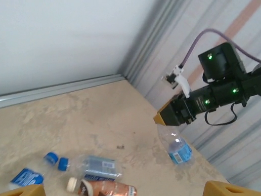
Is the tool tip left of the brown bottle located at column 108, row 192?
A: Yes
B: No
B: No
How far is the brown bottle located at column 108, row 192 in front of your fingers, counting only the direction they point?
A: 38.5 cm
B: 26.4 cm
B: 26.4 cm
